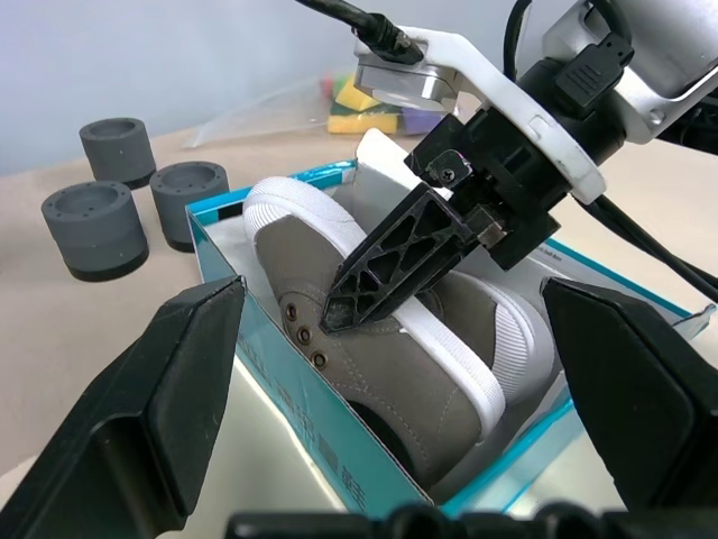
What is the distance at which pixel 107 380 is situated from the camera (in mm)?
63

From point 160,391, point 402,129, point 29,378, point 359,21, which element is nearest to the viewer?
point 160,391

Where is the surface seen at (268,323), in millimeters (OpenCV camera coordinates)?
(-39, 24, 194)

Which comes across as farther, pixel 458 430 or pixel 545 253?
pixel 545 253

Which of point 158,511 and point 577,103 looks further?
point 577,103

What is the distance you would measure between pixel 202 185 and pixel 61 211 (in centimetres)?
10.3

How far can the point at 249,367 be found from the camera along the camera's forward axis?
0.852ft

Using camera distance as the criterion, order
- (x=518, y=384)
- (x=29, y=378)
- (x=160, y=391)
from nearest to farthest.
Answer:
(x=160, y=391)
(x=518, y=384)
(x=29, y=378)

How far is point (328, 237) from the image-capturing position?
0.625ft

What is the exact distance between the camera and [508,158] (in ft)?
0.497

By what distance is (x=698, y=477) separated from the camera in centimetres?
6.0

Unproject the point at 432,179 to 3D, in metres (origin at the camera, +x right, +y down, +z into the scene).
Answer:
(0.029, -0.035, 0.167)

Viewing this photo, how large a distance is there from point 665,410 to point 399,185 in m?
0.190

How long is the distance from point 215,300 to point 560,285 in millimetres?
73

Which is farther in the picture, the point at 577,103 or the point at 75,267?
the point at 75,267

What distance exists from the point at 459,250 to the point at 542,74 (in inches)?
2.81

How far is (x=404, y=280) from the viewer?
0.528ft

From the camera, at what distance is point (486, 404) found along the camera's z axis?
166mm

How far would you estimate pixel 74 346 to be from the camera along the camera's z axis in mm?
293

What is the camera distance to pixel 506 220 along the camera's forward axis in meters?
0.166

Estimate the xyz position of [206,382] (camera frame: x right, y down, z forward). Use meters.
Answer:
(-0.026, 0.019, 0.076)

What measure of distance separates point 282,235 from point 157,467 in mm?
153

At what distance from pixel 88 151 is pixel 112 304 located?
0.195 meters
